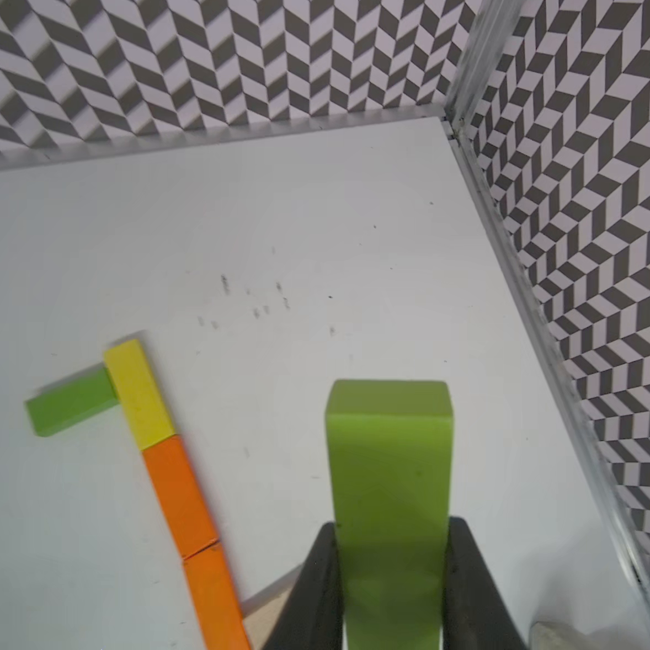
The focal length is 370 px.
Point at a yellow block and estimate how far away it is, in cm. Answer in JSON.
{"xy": [139, 392], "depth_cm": 32.4}
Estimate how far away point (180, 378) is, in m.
0.342
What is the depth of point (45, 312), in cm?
33.3
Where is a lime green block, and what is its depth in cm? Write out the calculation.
Pixel: (390, 457)
Opposite edges: (335, 514), (449, 514)
Size in the image = 449 − 335 = 114 px
True size ≈ 2.4 cm
Distance = focal length × true size ÷ size in the image = 370 × 2.4 ÷ 114 = 7.8 cm
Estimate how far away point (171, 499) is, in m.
0.306
